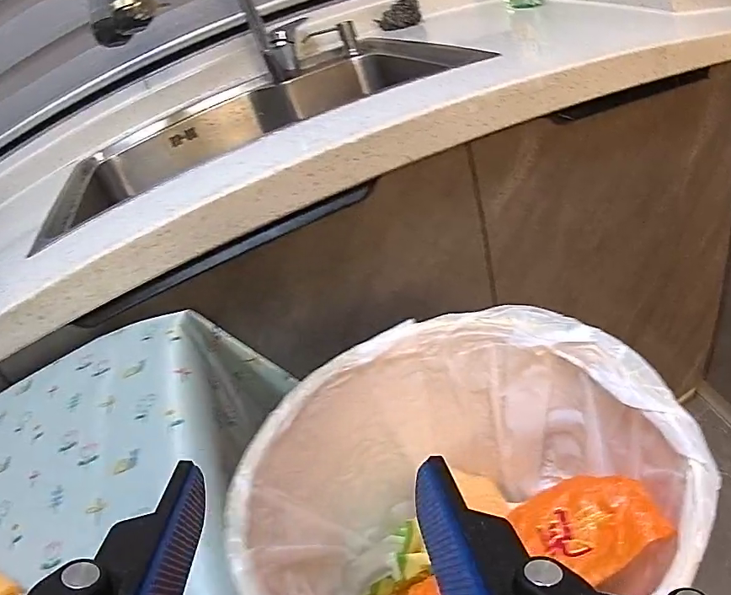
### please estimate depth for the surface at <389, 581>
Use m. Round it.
0.32 metres

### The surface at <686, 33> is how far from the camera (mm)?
525 millimetres

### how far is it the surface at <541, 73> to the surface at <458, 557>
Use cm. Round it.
49 centimetres

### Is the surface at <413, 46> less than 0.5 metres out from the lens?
no

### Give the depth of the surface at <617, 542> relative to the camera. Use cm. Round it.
22 centimetres

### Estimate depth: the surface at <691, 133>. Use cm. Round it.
59 centimetres

